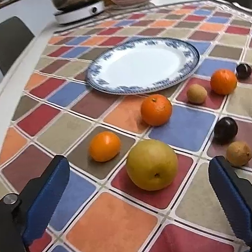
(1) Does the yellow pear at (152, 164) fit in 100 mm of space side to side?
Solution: Yes
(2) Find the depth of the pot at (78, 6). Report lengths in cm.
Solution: 81.5 cm
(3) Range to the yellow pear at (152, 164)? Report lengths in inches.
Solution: 6.7 in
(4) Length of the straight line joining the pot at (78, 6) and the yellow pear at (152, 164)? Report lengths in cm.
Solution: 85.8 cm
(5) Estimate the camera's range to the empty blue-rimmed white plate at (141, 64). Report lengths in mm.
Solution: 393 mm
